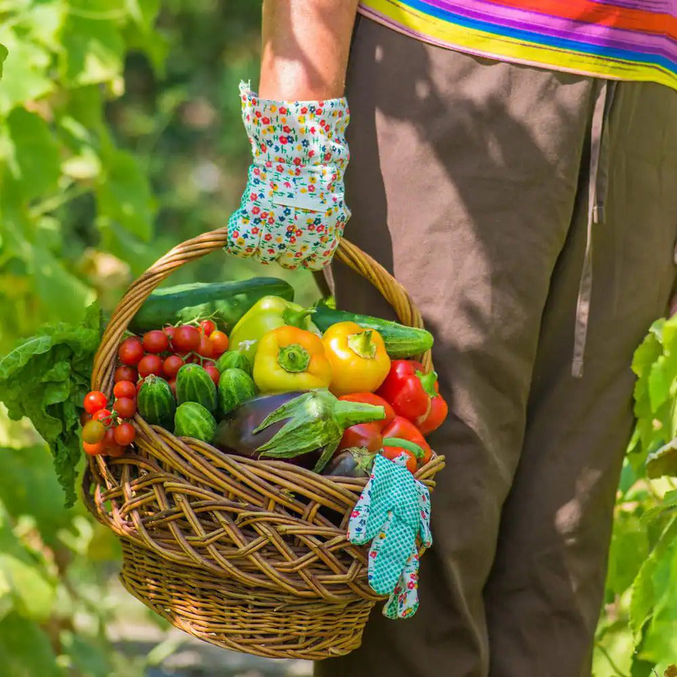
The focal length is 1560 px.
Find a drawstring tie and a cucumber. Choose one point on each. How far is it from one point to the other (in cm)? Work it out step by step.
Drawstring tie: pixel (594, 214), depth ≈ 177.9 cm
Cucumber: pixel (206, 302), depth ≈ 180.7 cm
Difference in the image plane ≈ 45.4 cm
Depth difference = 180.7 − 177.9 = 2.8 cm
Distance = √(difference in the image plane² + depth difference²) = √(45.4² + 2.8²) = 45.5 cm
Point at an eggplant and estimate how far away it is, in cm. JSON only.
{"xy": [292, 427], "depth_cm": 157.2}
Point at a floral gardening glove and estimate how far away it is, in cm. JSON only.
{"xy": [292, 182], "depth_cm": 167.7}
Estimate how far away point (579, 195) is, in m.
1.815
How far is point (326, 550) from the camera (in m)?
1.556
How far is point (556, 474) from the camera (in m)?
1.895
